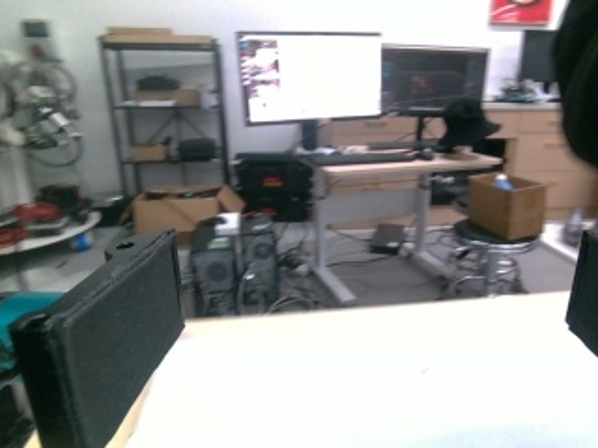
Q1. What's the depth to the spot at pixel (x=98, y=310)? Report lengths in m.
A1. 0.06 metres from the camera.

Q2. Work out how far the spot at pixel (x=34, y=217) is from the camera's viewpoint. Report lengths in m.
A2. That's 2.43 metres.

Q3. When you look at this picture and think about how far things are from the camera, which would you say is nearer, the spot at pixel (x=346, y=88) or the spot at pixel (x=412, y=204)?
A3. I'd say the spot at pixel (x=346, y=88).

